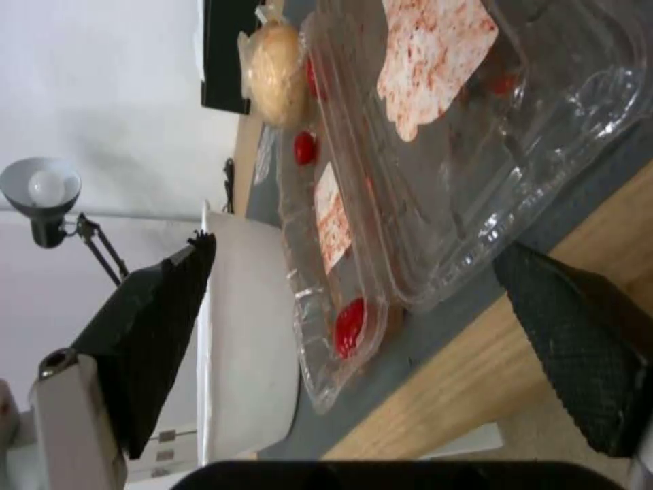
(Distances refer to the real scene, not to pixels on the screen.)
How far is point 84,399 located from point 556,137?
0.138 m

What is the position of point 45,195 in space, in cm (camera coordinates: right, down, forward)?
(-57.9, -7.4, 66.5)

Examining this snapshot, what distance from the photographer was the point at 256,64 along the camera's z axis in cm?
32.2

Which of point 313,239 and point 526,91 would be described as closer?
point 526,91

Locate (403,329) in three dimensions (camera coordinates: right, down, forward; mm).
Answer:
(42, 36, 184)

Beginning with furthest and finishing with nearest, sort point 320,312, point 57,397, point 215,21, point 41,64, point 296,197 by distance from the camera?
point 41,64, point 215,21, point 296,197, point 320,312, point 57,397

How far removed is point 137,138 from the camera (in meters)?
0.840

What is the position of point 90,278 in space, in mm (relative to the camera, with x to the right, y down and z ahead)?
(-699, 76, 955)

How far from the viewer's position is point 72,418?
62 mm

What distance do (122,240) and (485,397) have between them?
1.119m

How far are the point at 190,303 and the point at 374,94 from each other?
0.499ft

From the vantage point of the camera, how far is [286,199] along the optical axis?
0.294 metres

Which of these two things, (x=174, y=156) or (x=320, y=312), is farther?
(x=174, y=156)

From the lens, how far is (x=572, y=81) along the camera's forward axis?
0.102m

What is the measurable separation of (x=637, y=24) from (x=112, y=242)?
117.9 cm

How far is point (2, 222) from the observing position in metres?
0.864

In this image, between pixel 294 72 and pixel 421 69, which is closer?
pixel 421 69

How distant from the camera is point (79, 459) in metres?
0.058

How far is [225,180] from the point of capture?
0.994 m

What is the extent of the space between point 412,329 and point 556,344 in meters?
0.090

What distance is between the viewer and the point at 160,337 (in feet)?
0.294

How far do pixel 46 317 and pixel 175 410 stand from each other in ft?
1.324

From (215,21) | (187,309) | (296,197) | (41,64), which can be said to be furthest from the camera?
(41,64)
